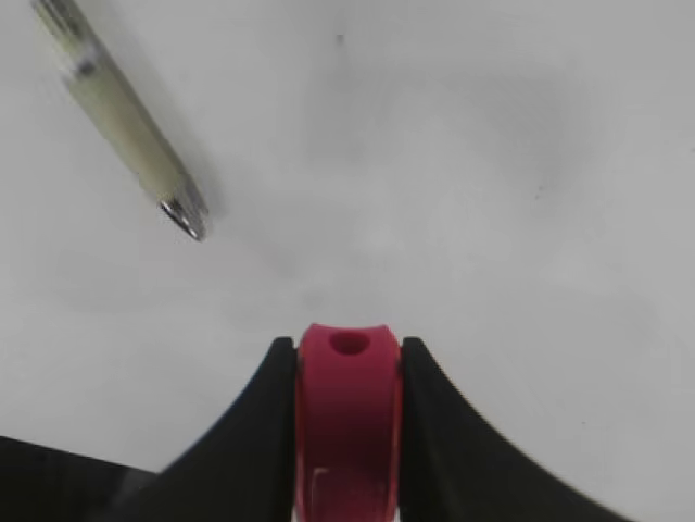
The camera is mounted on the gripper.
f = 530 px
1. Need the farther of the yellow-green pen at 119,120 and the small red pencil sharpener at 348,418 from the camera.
The yellow-green pen
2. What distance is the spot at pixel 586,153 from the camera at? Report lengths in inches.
Around 6.4 inches
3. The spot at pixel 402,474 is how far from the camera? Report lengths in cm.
Around 9.9 centimeters
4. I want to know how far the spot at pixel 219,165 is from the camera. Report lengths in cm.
Around 16.2 centimeters
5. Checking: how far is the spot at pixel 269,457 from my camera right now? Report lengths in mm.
Around 73 millimeters
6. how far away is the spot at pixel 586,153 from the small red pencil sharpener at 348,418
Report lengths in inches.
Around 4.6 inches
